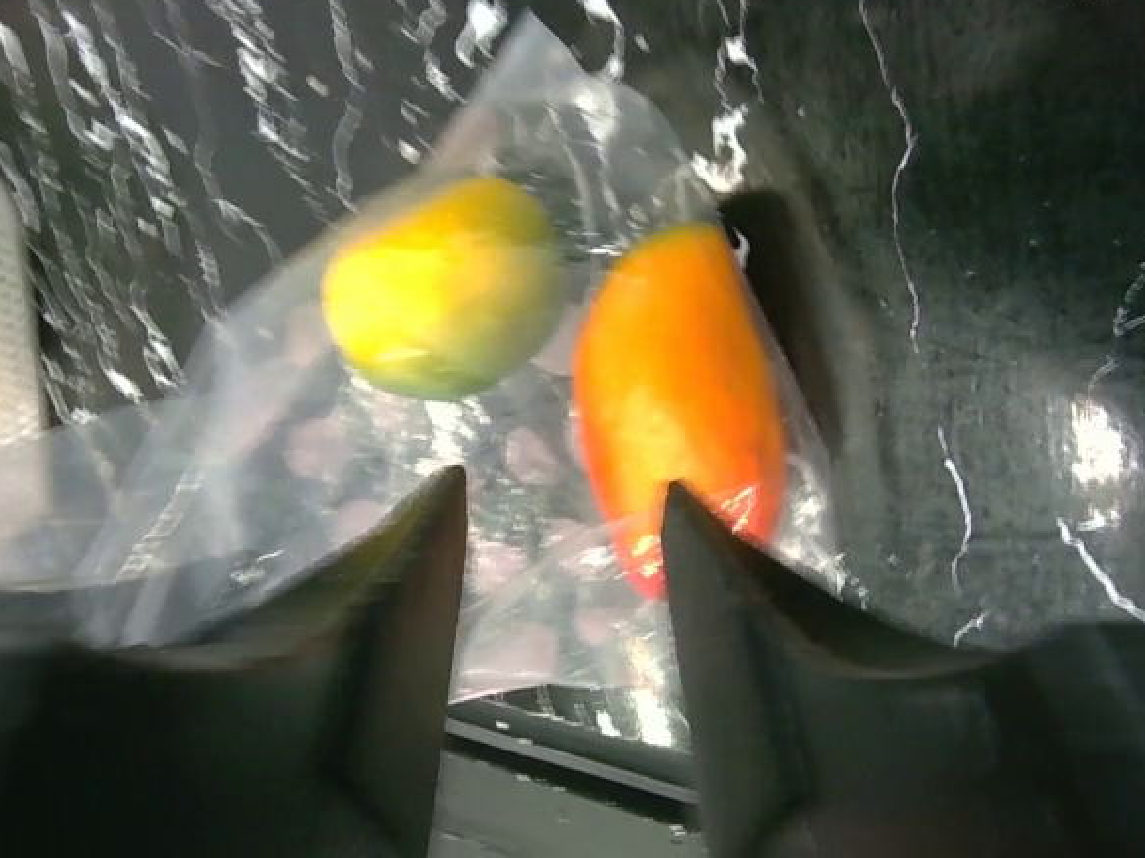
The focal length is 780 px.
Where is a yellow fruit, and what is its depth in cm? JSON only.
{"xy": [441, 288], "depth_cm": 21.2}
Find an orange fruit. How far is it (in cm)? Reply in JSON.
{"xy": [678, 405], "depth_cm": 19.9}
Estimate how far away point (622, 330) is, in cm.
20.3
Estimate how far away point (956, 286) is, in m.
0.20
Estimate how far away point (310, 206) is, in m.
0.32
